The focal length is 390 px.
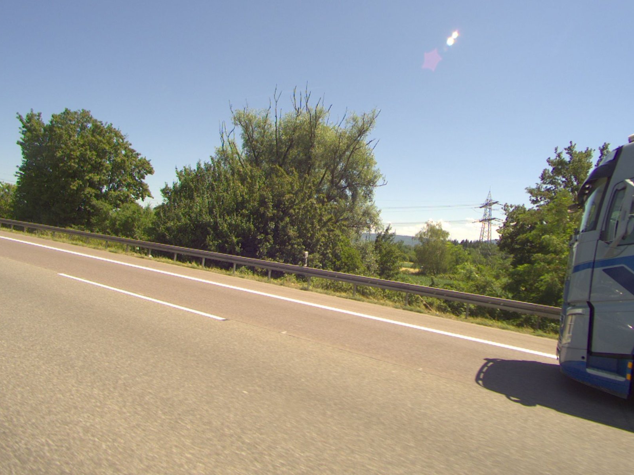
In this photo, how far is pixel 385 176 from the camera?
2533 cm

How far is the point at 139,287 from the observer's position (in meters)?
9.99

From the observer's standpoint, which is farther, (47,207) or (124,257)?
(47,207)

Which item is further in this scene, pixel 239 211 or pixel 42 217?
pixel 42 217

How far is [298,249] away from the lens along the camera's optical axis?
63.6ft

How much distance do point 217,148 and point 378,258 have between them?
14.8m

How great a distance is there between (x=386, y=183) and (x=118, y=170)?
75.7ft

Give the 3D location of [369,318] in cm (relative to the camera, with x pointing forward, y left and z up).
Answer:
(972, -131, -196)

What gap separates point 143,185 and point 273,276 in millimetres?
22868

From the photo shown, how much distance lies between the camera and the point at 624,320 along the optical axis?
5049mm

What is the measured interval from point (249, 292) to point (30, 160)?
3156cm

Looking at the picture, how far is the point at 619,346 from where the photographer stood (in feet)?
17.0

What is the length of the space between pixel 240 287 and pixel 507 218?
81.7ft

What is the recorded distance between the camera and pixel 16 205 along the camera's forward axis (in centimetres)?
3552

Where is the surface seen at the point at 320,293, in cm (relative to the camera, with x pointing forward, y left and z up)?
(1405, -12, -195)

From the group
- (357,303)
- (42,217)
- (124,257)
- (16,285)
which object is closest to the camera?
(16,285)

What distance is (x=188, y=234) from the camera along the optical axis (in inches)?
854

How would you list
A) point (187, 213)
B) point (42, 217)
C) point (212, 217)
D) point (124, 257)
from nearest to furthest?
point (124, 257), point (212, 217), point (187, 213), point (42, 217)

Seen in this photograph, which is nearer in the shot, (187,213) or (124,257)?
(124,257)

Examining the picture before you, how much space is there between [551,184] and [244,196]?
20.6 m

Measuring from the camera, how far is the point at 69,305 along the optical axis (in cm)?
688

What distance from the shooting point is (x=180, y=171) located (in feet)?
83.9

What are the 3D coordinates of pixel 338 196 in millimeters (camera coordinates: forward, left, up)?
(25897, -1440, 2628)
